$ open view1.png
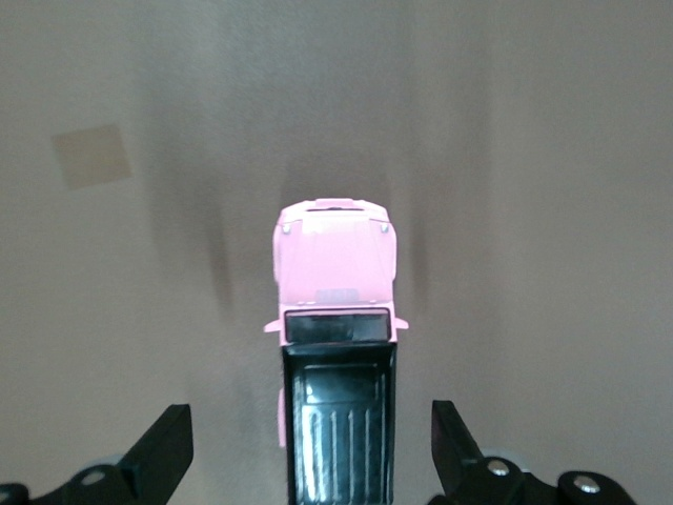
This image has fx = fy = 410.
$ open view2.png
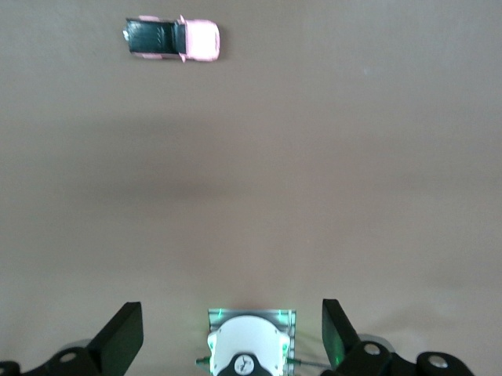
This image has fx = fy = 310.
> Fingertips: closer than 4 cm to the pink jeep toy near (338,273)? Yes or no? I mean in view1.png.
No
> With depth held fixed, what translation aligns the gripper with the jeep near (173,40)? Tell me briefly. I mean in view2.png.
Slide 10.2 cm left and 25.0 cm up.
